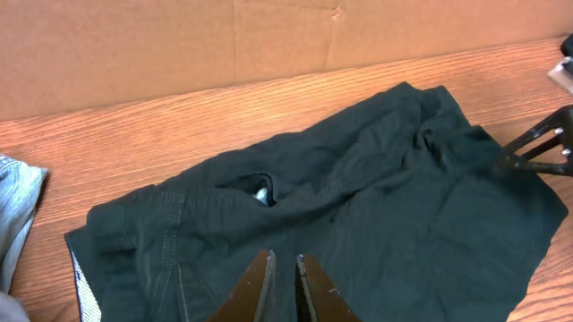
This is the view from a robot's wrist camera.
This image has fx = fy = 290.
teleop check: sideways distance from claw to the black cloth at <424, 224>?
Right by 15.7 cm.
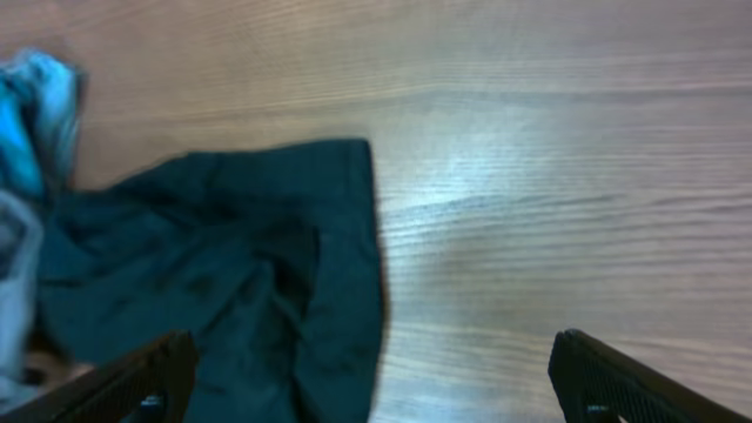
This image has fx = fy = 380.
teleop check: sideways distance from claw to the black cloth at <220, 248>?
Left by 12.8 cm.
